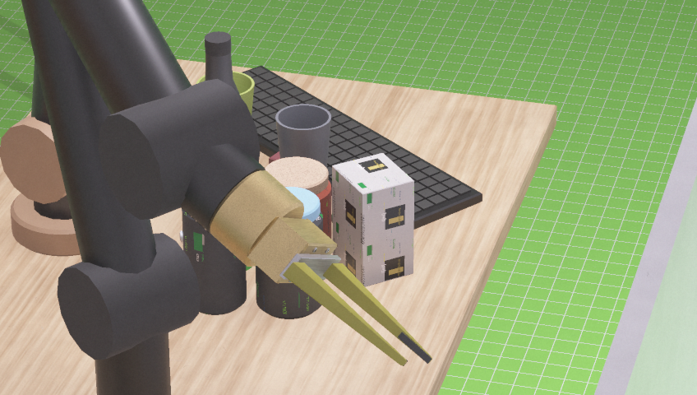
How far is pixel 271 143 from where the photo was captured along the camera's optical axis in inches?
125.07

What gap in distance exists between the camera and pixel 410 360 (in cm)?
277.9

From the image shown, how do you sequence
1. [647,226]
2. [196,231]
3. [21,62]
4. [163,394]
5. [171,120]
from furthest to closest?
[21,62], [647,226], [196,231], [163,394], [171,120]

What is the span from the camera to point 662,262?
191.7 centimetres

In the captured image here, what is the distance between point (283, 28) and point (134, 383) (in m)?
2.424

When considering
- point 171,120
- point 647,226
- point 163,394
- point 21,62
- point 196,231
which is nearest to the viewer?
point 171,120

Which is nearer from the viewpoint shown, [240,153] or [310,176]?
[240,153]

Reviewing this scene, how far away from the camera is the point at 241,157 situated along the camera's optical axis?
2219mm

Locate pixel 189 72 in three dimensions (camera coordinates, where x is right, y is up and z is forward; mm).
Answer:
(-207, 163, 3378)

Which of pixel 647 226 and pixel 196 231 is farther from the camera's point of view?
pixel 647 226

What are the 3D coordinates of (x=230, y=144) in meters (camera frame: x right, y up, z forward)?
(-0.101, 0.045, 2.227)

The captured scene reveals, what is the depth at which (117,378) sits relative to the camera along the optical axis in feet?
8.352

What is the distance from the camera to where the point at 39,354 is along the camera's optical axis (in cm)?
279.3

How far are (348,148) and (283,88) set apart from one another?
0.180 metres

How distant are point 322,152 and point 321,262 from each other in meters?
0.812

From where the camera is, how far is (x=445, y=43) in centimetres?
485.8

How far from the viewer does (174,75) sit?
2265 mm

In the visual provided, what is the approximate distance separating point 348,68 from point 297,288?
1.969 meters

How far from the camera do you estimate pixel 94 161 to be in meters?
2.463

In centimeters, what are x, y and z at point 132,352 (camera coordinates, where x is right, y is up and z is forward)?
(-21.0, -15.1, 252.8)

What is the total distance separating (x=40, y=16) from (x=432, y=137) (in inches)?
34.87

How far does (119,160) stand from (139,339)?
0.324m

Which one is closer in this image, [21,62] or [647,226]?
[647,226]
